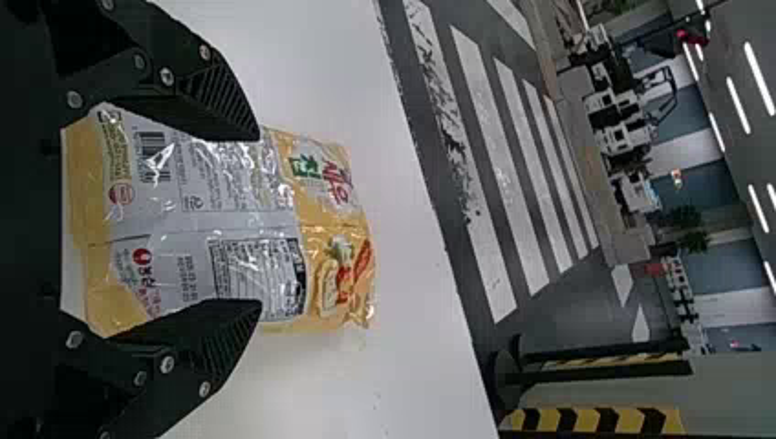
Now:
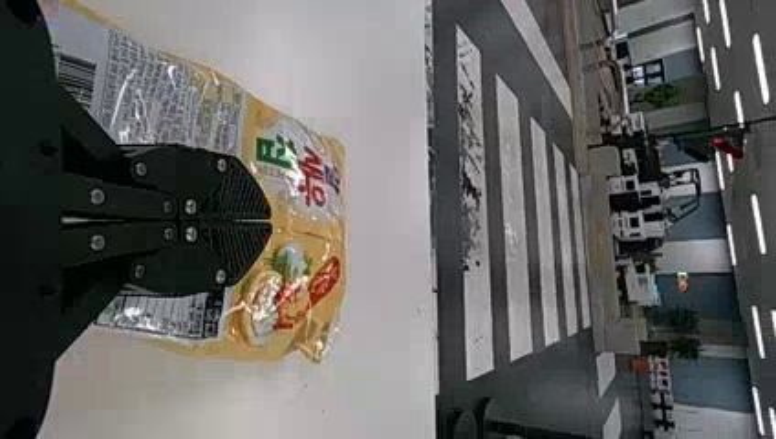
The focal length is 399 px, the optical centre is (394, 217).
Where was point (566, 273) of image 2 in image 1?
[564, 201]
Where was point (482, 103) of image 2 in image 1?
[443, 58]
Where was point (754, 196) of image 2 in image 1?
[729, 79]
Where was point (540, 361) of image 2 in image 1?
[559, 288]
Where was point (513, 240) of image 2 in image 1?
[505, 182]
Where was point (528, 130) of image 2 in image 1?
[495, 73]
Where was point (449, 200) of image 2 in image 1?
[437, 161]
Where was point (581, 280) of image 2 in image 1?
[580, 204]
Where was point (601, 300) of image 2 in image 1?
[603, 218]
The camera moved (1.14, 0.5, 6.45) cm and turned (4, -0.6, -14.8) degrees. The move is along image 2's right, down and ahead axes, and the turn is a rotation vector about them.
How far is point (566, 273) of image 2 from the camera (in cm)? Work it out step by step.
Match in image 1: (564, 201)
Lens distortion: small
Corrected for the turn = (564, 201) rotated by (-4, 0.6, 14.8) degrees = (564, 273)
Shift in x = 564 - 566 = -2 px, too small to triangulate
Depth by eye: about 463.0 cm
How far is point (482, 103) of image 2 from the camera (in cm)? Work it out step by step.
Match in image 1: (443, 58)
Lens distortion: small
Corrected for the turn = (443, 58) rotated by (-4, 0.6, 14.8) degrees = (481, 107)
Shift in y = 107 - 103 = 4 px, too small to triangulate
Depth by eye: about 289.7 cm
